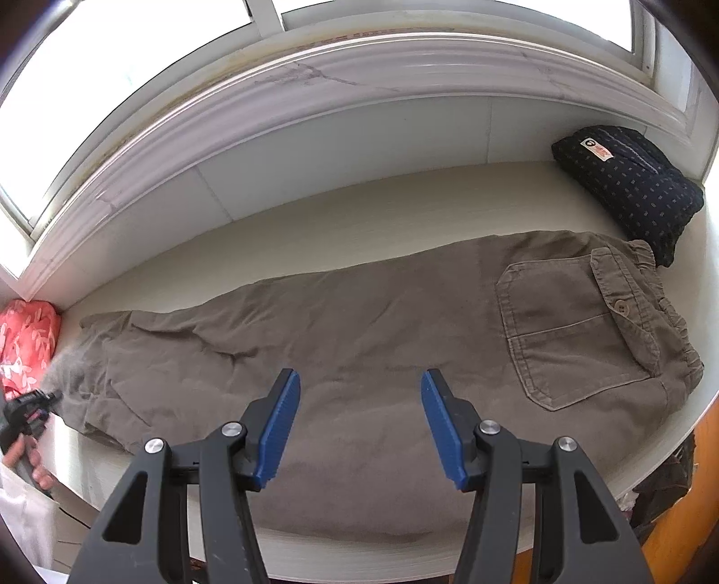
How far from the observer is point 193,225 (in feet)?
1.340

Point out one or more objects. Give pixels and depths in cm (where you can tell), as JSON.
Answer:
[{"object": "white moulded sill", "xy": [341, 76], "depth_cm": 24.7}, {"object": "folded navy patterned garment", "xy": [634, 184]}, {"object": "pale window ledge", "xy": [359, 215]}, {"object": "waistband", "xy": [664, 305]}, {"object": "buttoned patch pocket", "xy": [579, 333]}]

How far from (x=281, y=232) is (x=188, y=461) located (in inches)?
13.25

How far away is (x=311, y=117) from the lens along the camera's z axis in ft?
0.972

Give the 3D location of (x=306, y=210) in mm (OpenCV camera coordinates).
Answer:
(-76, -131, 379)

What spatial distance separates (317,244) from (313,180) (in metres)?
0.129

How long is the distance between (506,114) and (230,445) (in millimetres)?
482

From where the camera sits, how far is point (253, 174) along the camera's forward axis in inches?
14.22

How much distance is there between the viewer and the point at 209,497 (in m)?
0.048

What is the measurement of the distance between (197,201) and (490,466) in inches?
18.89

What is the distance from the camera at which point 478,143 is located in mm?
354

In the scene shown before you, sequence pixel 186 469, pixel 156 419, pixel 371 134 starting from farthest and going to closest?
1. pixel 371 134
2. pixel 156 419
3. pixel 186 469

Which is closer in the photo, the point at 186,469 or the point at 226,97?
the point at 186,469

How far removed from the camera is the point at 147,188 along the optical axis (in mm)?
313

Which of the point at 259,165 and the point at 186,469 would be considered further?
the point at 259,165

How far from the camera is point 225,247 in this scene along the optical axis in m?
0.371

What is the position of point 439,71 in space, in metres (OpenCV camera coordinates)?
(0.099, -0.284, 0.240)

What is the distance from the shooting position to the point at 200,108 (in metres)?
0.240
